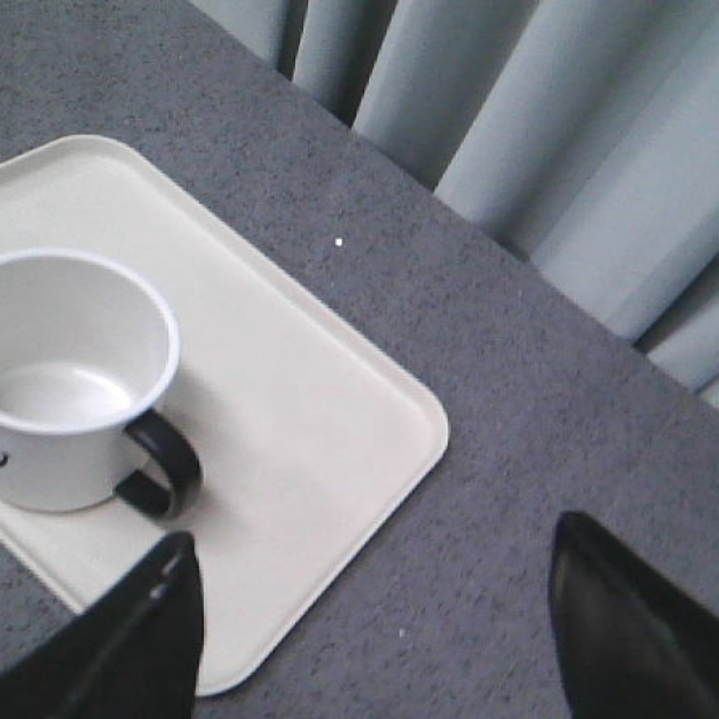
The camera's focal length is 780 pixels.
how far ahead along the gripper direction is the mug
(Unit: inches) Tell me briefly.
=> 10.5 inches or so.
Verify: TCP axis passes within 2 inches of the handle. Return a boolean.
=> false
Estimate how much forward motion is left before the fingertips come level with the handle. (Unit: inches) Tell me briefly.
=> The handle: 7.6 inches.
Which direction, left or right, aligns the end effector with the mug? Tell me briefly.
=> Left.
